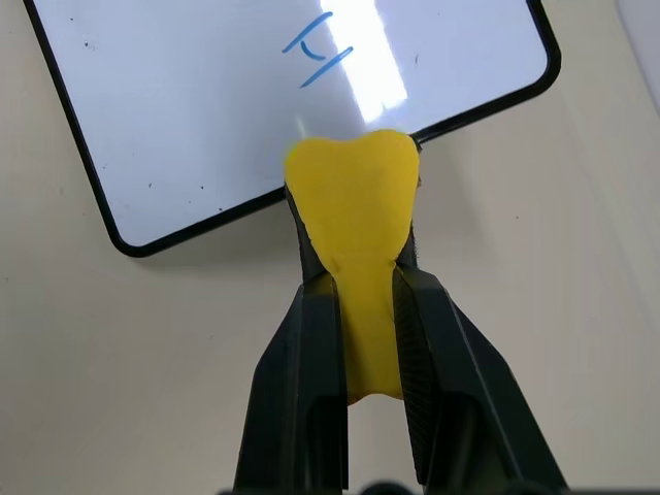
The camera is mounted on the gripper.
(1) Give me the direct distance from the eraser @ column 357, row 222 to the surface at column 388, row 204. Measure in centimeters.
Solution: 0.9
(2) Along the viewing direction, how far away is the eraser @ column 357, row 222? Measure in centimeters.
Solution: 9.8
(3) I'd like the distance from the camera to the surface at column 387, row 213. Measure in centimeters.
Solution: 10.0
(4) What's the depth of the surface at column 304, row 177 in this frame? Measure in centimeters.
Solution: 9.9
